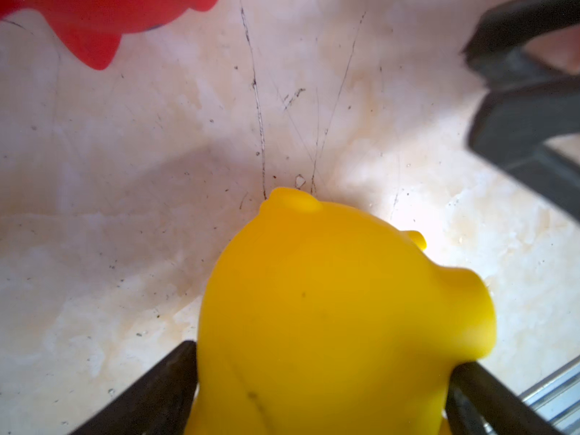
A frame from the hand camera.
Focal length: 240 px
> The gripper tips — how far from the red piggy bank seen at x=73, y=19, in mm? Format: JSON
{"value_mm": 136}
